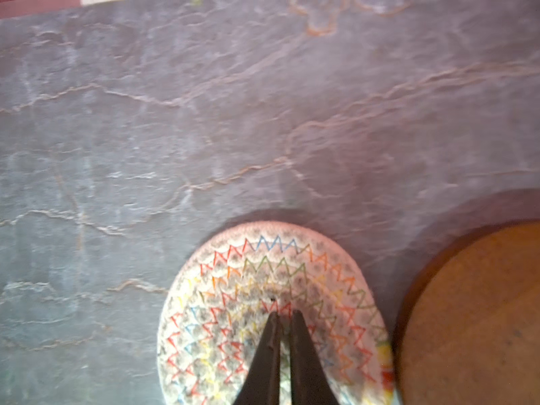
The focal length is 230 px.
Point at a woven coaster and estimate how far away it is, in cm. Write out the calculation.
Pixel: (264, 267)
Opposite edges: (161, 313), (379, 313)
Span in the image = 379 - 161 = 218 px
Physical span: about 9.7 cm
Depth = focal length * physical span / span in the image = 230 * 9.7 / 218 = 10.2 cm
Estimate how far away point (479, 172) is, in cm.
9.4
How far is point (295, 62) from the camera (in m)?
0.113
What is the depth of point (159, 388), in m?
0.113
